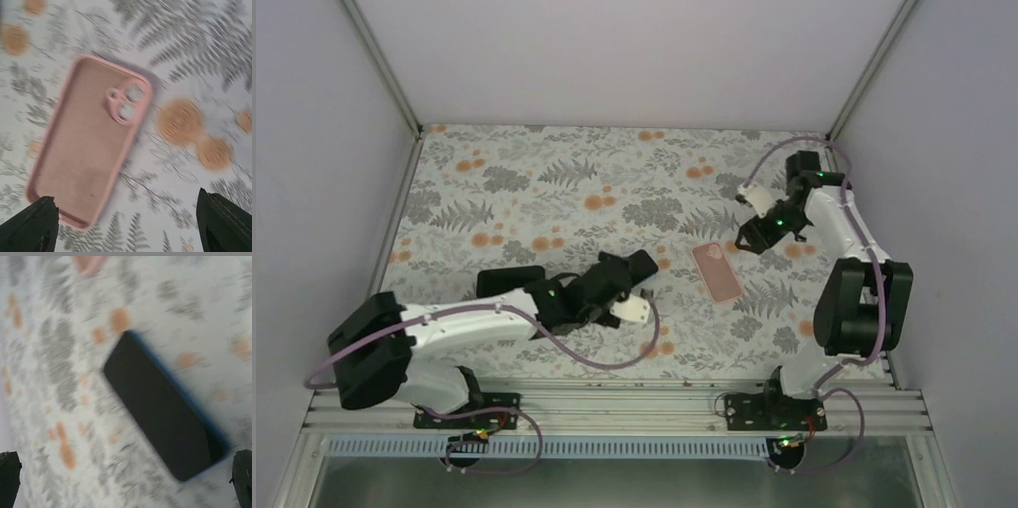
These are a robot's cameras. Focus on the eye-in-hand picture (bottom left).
the phone at <160, 413> longest visible dimension:
0.145 m
